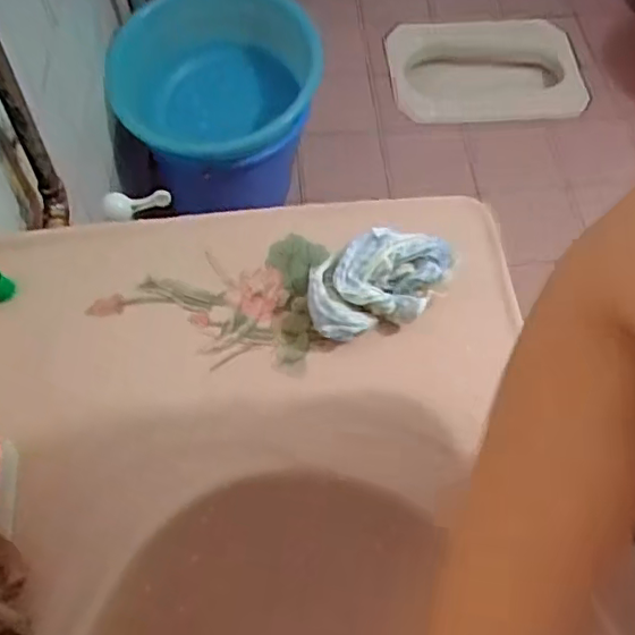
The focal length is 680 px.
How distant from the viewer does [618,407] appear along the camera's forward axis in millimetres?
287

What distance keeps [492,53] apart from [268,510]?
1532mm

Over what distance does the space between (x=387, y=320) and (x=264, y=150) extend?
2.490 ft

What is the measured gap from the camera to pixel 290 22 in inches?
43.69

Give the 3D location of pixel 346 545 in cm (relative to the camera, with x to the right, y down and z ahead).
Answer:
(1.8, 14.6, 43.8)

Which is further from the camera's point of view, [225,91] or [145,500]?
[225,91]

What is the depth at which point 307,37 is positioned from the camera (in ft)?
3.618

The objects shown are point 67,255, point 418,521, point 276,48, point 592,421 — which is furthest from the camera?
point 276,48

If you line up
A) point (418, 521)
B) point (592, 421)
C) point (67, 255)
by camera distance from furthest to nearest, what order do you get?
point (67, 255) > point (418, 521) > point (592, 421)

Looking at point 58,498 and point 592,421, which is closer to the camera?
point 592,421

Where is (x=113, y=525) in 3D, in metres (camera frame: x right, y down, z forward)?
(-0.124, 0.127, 0.415)

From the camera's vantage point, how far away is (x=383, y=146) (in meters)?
1.435

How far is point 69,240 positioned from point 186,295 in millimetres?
102

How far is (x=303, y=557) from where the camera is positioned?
1.468 feet

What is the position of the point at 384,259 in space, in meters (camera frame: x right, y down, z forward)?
(0.045, -0.039, 0.453)

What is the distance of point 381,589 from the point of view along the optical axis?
44.3 centimetres

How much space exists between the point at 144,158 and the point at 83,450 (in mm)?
848

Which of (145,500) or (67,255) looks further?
(67,255)

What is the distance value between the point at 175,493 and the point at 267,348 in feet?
0.357

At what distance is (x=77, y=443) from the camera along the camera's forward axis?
0.431 metres

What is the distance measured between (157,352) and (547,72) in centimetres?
146.0

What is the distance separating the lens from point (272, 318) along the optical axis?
0.465 metres

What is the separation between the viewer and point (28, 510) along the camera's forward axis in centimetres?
41.4
